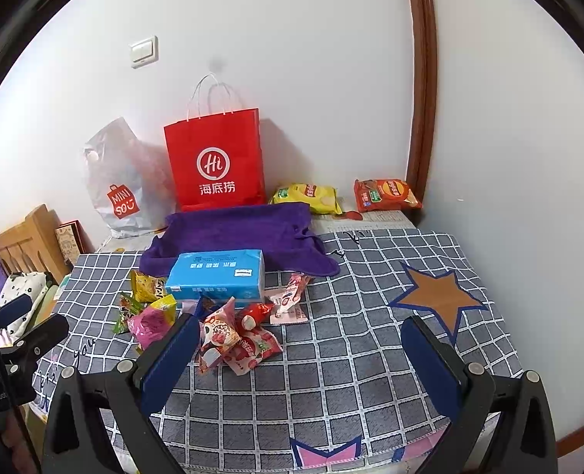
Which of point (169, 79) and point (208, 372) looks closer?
point (208, 372)

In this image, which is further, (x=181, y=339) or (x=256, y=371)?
(x=256, y=371)

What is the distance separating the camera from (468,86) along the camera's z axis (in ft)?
1.221

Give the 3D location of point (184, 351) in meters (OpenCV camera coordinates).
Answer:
(-0.047, 0.049, 0.088)

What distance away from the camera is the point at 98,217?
2.256ft

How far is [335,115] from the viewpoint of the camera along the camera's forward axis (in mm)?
605

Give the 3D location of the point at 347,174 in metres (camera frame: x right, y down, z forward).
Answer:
(0.168, -0.192, 0.700)

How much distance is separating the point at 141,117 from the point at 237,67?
31.3 cm

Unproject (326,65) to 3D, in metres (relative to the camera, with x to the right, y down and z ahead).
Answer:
(0.088, -0.468, 0.520)

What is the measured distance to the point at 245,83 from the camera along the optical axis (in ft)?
1.750

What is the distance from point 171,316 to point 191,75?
23.49 inches

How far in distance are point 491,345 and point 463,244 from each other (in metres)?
0.326

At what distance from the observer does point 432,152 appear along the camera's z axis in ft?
1.969

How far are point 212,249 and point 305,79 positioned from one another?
49.8 cm

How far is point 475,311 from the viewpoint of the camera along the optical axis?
0.994 feet

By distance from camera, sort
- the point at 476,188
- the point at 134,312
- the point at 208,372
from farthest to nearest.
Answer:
the point at 476,188
the point at 134,312
the point at 208,372

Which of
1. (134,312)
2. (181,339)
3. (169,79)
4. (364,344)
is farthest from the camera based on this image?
(169,79)

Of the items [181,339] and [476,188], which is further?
[476,188]

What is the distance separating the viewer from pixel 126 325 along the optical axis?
0.303 meters

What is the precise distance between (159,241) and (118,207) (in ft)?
0.708

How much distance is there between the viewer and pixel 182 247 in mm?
507

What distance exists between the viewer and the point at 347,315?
339 mm

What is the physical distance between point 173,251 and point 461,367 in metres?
0.535
